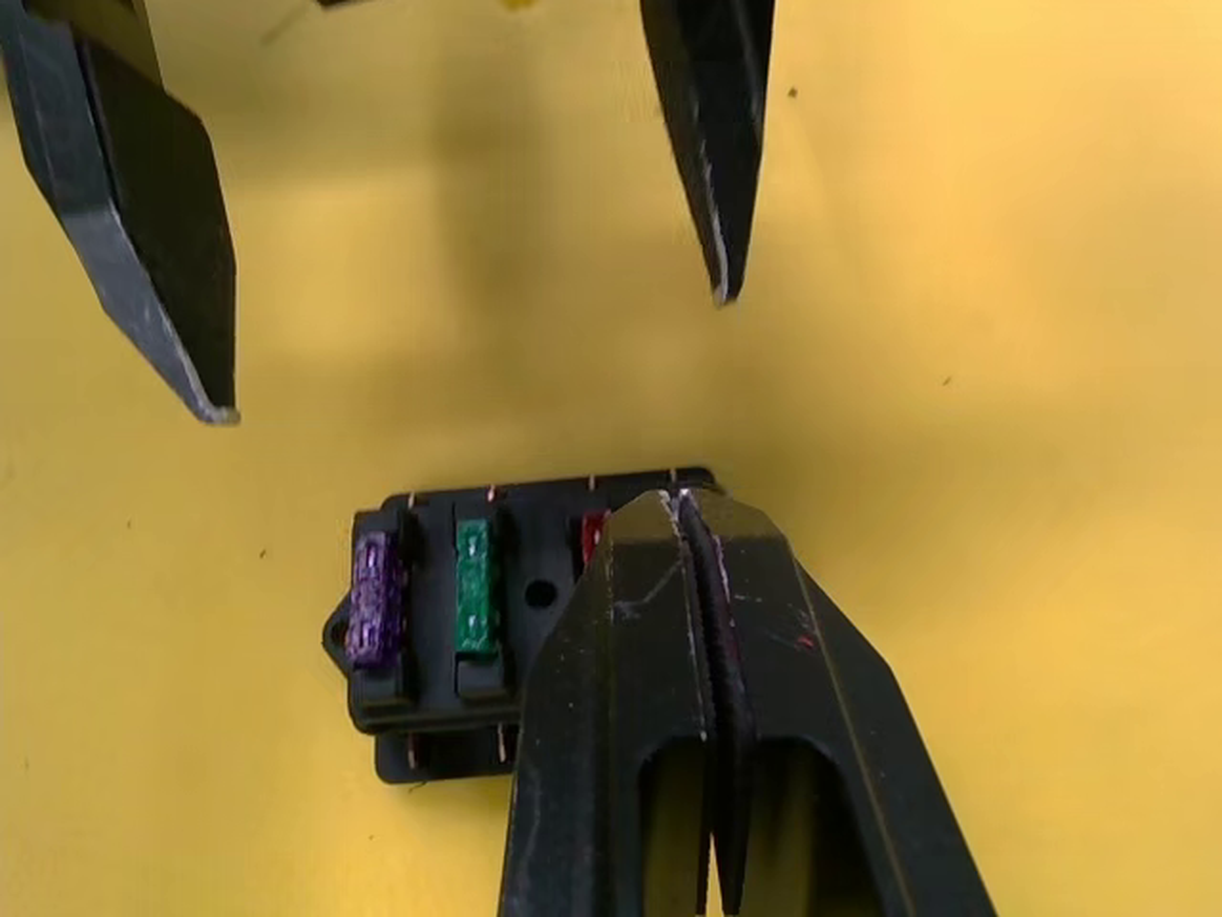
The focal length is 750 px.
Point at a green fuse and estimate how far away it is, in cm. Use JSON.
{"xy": [478, 621], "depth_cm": 12.1}
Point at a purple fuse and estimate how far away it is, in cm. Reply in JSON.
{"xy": [375, 602], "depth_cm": 12.2}
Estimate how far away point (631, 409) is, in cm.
15.2
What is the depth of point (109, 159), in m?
0.098
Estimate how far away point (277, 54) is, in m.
0.189
